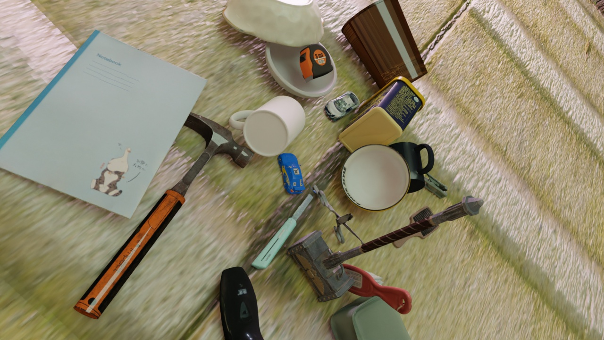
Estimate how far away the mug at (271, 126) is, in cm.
69.0
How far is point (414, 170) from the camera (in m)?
0.778
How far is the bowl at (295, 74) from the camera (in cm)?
80.7
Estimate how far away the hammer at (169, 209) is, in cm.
57.5
